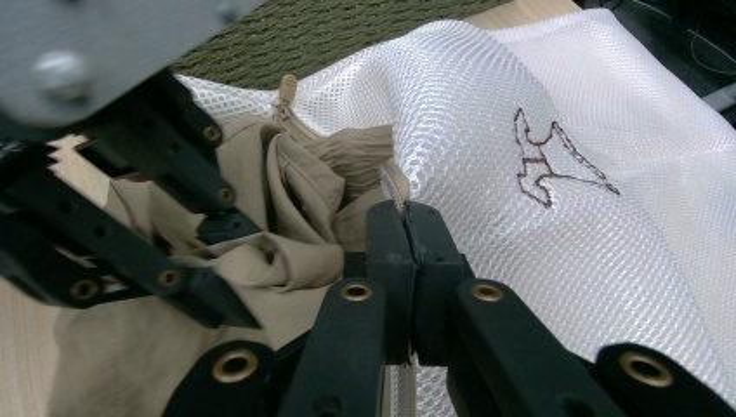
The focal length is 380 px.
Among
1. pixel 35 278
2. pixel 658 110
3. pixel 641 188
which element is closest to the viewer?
pixel 35 278

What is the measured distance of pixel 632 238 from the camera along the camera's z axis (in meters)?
0.192

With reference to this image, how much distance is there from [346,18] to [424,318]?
0.272 m

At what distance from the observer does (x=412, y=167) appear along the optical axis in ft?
0.475

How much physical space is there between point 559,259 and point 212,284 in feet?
0.511

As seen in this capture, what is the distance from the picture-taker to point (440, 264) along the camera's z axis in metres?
0.079

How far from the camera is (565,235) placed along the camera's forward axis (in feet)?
0.608

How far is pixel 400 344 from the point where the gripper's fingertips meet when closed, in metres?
0.038

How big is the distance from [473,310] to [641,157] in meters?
0.324

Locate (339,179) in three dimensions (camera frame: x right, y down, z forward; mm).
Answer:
(-15, -15, 197)

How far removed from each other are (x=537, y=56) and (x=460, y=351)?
0.355 metres

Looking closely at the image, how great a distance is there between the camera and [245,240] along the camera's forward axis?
0.154 m

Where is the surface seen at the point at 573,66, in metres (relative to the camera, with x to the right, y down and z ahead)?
(0.192, -0.131, 0.349)

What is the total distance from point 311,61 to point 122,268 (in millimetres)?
244

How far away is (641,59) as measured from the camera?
355mm

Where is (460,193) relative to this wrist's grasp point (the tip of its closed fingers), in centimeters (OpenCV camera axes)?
(3.2, -1.3, 5.2)

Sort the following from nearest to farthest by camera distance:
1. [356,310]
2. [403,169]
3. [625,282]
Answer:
1. [356,310]
2. [403,169]
3. [625,282]

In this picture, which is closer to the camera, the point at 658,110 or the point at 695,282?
the point at 695,282

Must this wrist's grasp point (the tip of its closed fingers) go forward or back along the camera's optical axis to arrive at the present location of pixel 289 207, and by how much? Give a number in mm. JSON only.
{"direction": "forward", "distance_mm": 77}

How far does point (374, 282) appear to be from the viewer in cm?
7.4

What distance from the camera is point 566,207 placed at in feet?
0.622

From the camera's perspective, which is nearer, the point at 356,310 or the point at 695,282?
the point at 356,310

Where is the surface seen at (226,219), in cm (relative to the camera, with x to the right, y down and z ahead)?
(-5.6, 0.5, 15.0)

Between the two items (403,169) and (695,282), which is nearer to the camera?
(403,169)

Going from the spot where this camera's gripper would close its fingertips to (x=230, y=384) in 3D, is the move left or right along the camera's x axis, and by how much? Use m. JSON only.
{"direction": "left", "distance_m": 0.028}

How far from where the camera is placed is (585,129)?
316 mm

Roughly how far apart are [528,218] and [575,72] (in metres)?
0.238
